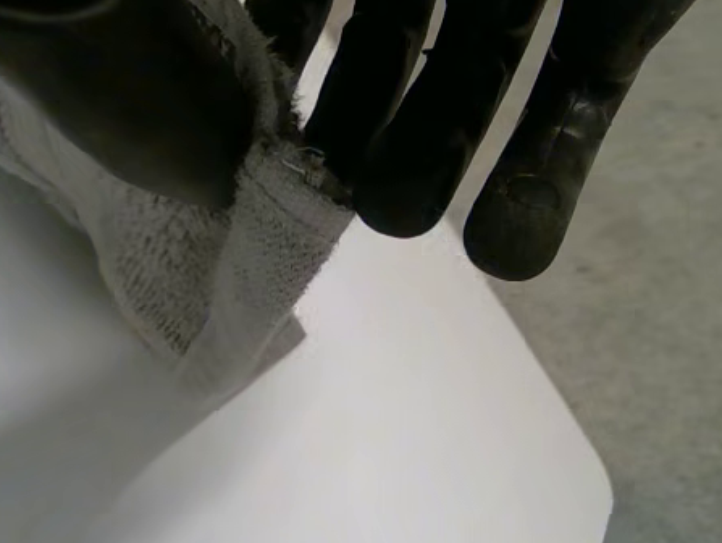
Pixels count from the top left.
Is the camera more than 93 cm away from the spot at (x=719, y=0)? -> no
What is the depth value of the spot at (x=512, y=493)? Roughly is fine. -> The spot at (x=512, y=493) sits about 58 cm away.
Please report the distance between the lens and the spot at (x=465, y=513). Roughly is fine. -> 51 cm from the camera.
